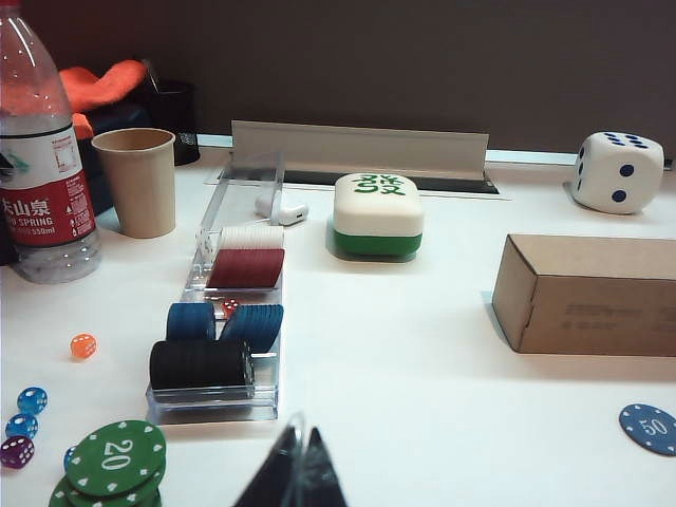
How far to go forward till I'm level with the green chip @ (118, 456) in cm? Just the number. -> 7.0
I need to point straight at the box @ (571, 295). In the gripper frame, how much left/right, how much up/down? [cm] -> 16.2 right, then 10.6 down
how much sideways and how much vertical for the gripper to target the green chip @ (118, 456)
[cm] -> 8.7 left, then 9.2 down
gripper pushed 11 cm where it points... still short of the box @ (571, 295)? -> Yes.
